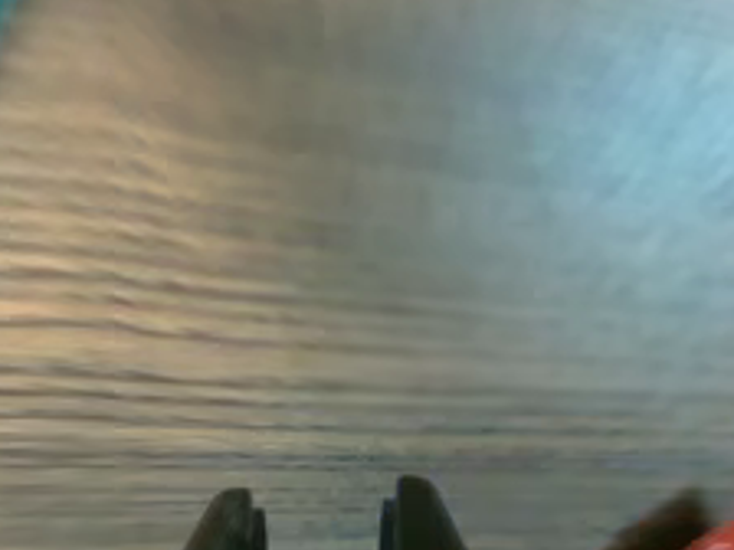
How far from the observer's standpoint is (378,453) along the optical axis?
0.151 meters

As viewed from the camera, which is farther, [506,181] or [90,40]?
[506,181]

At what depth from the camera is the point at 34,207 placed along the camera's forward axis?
0.390 ft

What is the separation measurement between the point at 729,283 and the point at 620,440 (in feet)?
0.096

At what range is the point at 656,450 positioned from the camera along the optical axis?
0.568 ft

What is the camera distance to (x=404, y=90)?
132 mm

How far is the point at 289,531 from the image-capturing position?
15.0cm

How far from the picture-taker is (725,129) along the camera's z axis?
0.154 m

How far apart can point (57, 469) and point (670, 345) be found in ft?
0.300

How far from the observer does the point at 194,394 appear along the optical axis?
136 mm

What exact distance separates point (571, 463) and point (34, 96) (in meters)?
0.098

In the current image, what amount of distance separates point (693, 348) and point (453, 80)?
2.48 inches

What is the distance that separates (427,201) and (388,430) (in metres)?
0.033

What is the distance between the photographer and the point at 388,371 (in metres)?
0.147

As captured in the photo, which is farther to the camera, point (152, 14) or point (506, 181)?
point (506, 181)

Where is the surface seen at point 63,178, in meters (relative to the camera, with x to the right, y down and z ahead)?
(-0.034, -0.011, 0.119)

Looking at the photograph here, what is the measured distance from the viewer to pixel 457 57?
0.436 feet

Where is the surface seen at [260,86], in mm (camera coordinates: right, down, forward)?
(-13, -22, 124)

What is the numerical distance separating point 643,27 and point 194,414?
0.078 m

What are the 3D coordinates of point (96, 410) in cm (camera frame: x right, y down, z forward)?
(-3.3, 1.6, 13.2)
